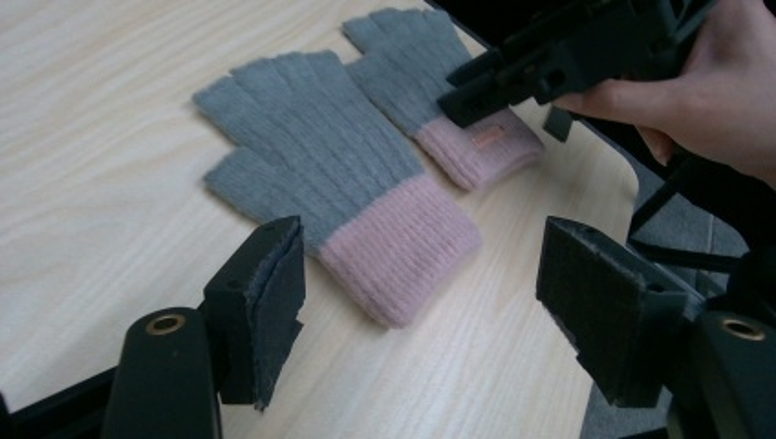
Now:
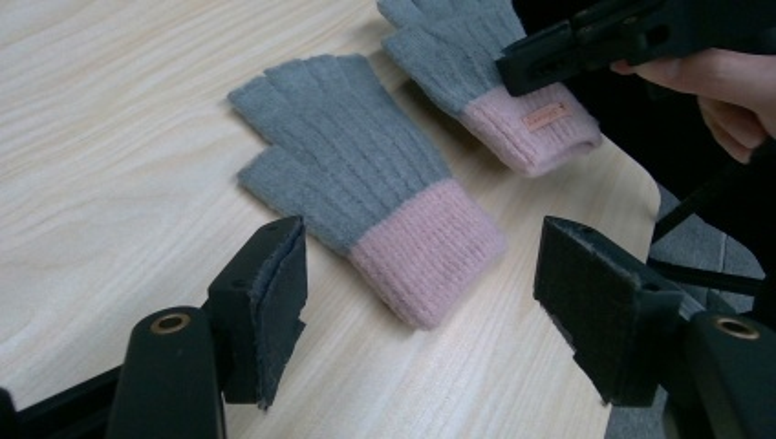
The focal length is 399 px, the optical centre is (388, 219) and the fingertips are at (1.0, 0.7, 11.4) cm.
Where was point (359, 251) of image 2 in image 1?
[328, 251]
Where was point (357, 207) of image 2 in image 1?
[326, 206]
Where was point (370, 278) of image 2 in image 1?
[340, 278]
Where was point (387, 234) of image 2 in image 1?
[356, 233]
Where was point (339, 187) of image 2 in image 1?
[308, 187]
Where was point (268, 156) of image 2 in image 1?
[235, 158]
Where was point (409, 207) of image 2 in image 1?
[379, 205]
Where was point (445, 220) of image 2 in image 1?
[417, 216]
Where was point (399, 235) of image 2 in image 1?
[369, 233]
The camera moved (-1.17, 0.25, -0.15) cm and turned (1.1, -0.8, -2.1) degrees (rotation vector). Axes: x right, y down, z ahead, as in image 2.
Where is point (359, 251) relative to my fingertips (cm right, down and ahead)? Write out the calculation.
In image 1: (328, 251)
Lens distortion: small
Without the rotation = (328, 251) rotated by (-1.1, 0.8, 2.1) degrees = (332, 257)
Parallax in x = 332 − 359 = -27 px
Pixels from centre = 332 − 388 = -56 px
Depth = (focal length × move right − pixels from centre × move ahead) / parallax = (399 × (-1.17) − (-56) × (-0.15)) / (-27) = (-466.83 − 8.4) / (-27) = -475.23 / (-27) = 17.6 cm
Right of the camera = (x − centre x) × depth / focal length = (359 − 388) × 17.6 / 399 = -1.3 cm
Down from the camera = (y − centre y) × depth / focal length = (251 − 219) × 17.6 / 399 = 1.4 cm
From the fingertips = (right, down, depth) − fingertips = (-1.3, 1.4, 17.6) − (1.0, 0.7, 11.4) = (-2.3, 0.7, 6.2) cm
Is that point where the fingertips would close? no
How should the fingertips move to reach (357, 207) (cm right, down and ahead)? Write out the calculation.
In image 1: (326, 206)
Lens distortion: small
Without the rotation = (326, 206) rotated by (-1.1, 0.8, 2.1) degrees = (332, 212)
Parallax in x = 332 − 357 = -25 px
Pixels from centre = 332 − 388 = -56 px
Depth = (focal length × move right − pixels from centre × move ahead) / parallax = (399 × (-1.17) − (-56) × (-0.15)) / (-25) = (-466.83 − 8.4) / (-25) = -475.23 / (-25) = 19.0 cm
Right of the camera = (x − centre x) × depth / focal length = (357 − 388) × 19.0 / 399 = -1.5 cm
Down from the camera = (y − centre y) × depth / focal length = (207 − 219) × 19.0 / 399 = -0.6 cm
From the fingertips = (right, down, depth) − fingertips = (-1.5, -0.6, 19.0) − (1.0, 0.7, 11.4) = (-2.5, -1.3, 7.6) cm
Is that point where the fingertips would close? no
